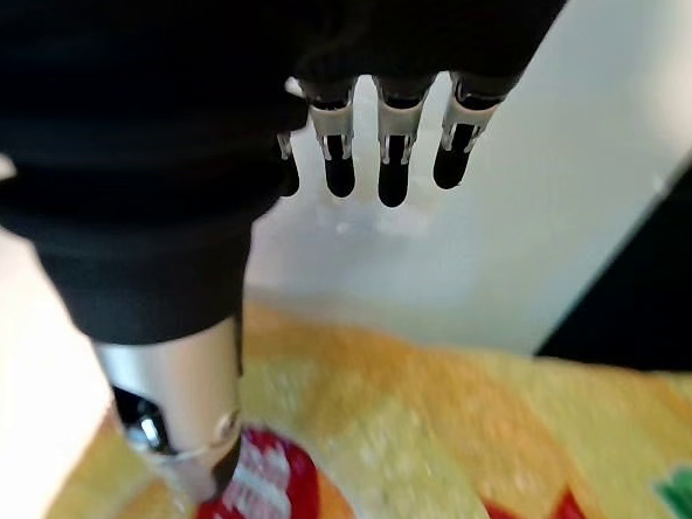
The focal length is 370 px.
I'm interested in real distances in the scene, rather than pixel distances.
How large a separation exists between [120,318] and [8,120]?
0.101ft

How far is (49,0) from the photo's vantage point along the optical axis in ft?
0.120

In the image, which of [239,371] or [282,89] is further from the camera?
[239,371]

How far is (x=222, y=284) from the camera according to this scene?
0.214ft

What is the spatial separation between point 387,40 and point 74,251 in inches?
2.27

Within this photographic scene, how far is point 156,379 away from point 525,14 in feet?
0.294

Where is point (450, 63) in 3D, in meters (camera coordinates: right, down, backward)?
(0.019, -0.036, -0.071)

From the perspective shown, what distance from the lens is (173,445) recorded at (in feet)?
0.240

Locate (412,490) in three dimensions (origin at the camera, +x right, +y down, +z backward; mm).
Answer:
(24, 85, -132)

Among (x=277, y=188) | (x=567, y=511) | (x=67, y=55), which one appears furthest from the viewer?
(x=567, y=511)

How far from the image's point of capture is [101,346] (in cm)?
6.2

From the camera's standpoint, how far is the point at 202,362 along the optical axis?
6.9 centimetres

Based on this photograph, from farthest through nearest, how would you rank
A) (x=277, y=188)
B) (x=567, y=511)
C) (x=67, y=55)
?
1. (x=567, y=511)
2. (x=277, y=188)
3. (x=67, y=55)

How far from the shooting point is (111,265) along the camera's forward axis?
0.053m

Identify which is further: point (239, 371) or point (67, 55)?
point (239, 371)

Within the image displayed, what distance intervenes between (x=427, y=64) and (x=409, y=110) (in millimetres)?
65

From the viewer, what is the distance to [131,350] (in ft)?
0.205

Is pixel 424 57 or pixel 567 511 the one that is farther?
pixel 567 511

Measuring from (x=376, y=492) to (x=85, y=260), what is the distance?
0.415ft

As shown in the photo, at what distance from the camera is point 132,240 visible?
5.1 cm

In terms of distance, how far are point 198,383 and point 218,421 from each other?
1.3 cm

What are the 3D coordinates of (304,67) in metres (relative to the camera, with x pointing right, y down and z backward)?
(-0.007, -0.032, -0.063)

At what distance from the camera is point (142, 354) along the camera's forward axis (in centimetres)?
6.3
